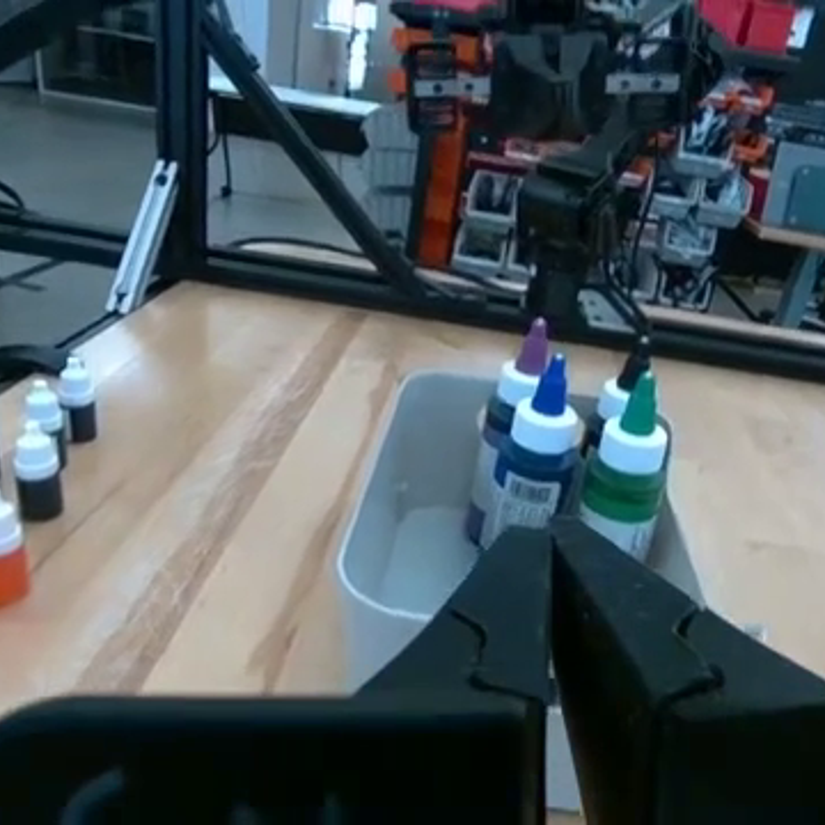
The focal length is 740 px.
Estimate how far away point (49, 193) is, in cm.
311.3
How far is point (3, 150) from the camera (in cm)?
371.2
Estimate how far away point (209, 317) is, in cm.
63.3
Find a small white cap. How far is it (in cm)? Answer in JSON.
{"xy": [35, 461], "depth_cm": 34.3}
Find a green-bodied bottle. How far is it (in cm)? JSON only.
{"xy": [624, 482], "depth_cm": 31.2}
